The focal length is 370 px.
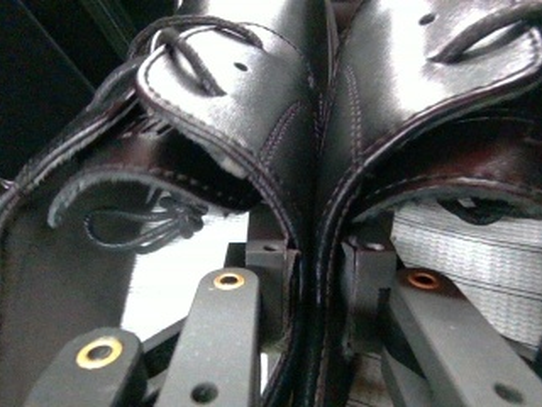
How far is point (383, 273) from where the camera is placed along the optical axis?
0.073 m

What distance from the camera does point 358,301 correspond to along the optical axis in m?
0.075

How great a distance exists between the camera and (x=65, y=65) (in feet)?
3.843

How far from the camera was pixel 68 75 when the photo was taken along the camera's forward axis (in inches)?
46.65

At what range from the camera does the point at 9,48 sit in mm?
1013
